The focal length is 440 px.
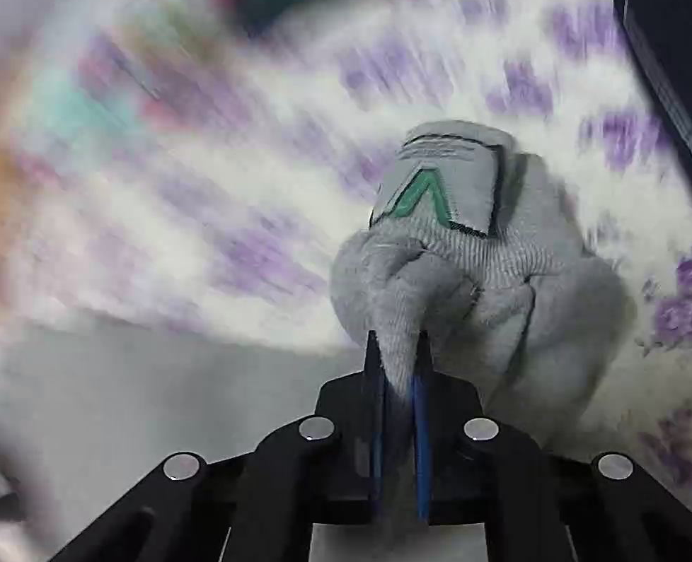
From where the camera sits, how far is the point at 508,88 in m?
0.261

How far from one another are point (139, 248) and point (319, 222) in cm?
18.6

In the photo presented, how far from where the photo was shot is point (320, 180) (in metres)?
0.306

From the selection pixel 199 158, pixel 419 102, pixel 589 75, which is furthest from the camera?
pixel 199 158

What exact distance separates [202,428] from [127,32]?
407 mm

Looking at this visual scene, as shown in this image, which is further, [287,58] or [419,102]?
[287,58]

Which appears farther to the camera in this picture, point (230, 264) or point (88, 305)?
point (88, 305)

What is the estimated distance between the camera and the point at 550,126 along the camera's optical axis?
9.30 inches

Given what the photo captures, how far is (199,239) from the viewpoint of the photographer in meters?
0.336

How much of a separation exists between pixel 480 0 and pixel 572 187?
20.8cm

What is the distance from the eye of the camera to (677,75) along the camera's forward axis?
181mm

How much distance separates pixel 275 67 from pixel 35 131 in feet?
1.338

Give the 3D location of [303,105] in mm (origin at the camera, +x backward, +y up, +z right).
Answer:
(-346, 146, -38)

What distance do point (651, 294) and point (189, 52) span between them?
456 millimetres

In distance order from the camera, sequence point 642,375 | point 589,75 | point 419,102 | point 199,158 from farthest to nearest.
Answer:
point 199,158 > point 419,102 > point 589,75 > point 642,375

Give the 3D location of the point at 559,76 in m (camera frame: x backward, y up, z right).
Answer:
(-0.244, 0.136, 0.141)

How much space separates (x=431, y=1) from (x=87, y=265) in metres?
0.427

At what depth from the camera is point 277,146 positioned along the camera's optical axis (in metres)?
0.337

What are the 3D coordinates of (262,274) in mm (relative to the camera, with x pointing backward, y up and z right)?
(-298, 4, -58)

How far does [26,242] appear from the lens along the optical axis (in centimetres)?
49.2

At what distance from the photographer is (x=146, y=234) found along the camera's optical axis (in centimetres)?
36.6

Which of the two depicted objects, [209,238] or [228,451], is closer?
[228,451]

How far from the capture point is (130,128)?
16.51 inches
